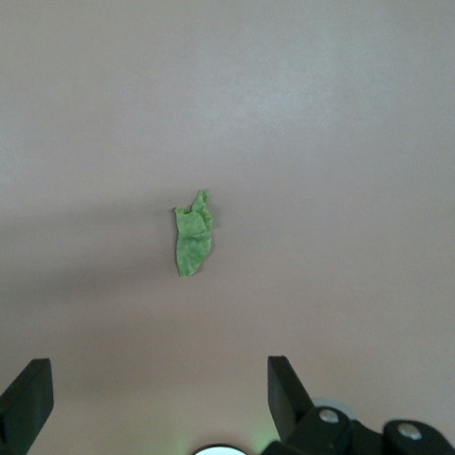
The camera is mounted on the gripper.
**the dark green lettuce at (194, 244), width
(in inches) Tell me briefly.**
Around 2.1 in, I'd say.

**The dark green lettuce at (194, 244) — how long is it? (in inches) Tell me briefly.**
About 4.6 in.

